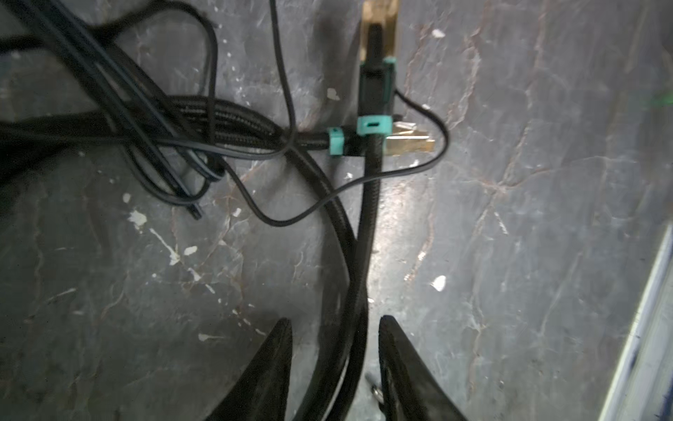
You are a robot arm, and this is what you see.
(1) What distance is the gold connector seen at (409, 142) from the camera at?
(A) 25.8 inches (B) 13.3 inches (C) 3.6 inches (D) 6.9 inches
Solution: (C) 3.6 inches
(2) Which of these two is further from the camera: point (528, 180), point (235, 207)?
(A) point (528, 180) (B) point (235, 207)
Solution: (A) point (528, 180)
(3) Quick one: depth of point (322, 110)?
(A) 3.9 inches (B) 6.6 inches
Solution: (A) 3.9 inches
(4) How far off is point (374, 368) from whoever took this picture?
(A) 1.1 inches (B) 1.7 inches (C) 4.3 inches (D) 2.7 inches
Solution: (C) 4.3 inches
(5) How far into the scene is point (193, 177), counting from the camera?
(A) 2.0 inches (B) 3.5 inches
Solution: (B) 3.5 inches
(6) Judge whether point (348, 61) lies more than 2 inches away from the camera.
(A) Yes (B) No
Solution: (A) Yes
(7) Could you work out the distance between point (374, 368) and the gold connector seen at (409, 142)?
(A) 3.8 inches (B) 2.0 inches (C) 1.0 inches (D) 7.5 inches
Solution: (A) 3.8 inches
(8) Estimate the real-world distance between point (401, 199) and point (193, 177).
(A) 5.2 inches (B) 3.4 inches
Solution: (B) 3.4 inches
